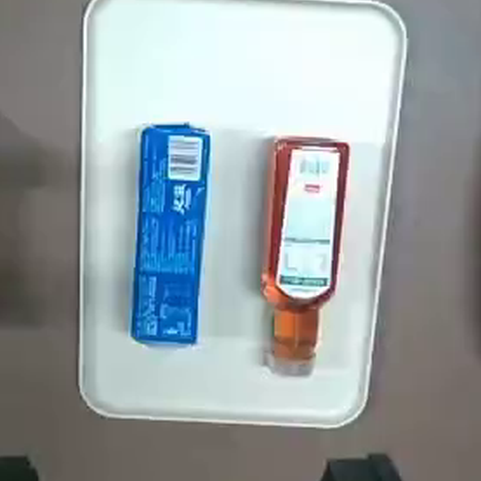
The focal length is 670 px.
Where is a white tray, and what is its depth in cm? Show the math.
Location: (250, 66)
Opposite edges: (82, 199), (386, 214)
Span in the image = sqrt((386 - 82)^2 + (214 - 199)^2) = 304 px
True span: about 26.5 cm
Distance from the camera = focal length * true span / span in the image = 670 * 26.5 / 304 = 58.4 cm
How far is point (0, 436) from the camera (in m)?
0.636
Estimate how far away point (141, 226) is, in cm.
53.4
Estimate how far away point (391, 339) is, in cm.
61.5
